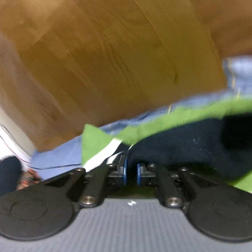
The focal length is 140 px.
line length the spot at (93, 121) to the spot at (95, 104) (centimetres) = 6.4
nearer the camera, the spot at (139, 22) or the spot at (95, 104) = spot at (139, 22)
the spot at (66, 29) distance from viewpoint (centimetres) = 25.6
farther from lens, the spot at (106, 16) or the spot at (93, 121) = spot at (93, 121)
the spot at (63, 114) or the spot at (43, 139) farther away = spot at (43, 139)
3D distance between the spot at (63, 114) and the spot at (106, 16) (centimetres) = 33.4
